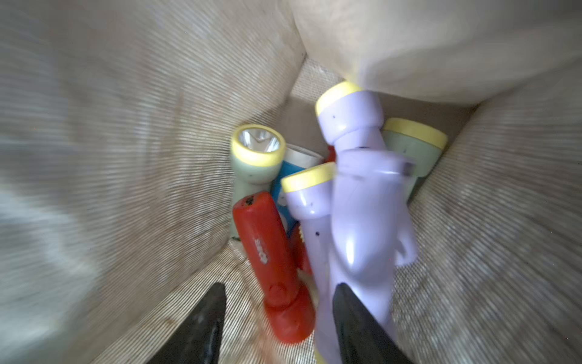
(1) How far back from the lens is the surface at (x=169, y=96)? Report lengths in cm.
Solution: Estimated at 10 centimetres.
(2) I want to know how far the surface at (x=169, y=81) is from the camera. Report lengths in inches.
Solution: About 4 inches.
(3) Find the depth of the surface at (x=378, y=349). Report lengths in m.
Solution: Close to 0.06 metres.
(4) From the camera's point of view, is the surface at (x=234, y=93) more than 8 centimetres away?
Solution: yes
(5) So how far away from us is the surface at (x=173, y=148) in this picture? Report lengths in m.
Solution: Somewhere near 0.12 metres.
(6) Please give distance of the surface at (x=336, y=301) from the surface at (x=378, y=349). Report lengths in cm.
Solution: Just about 3 centimetres.
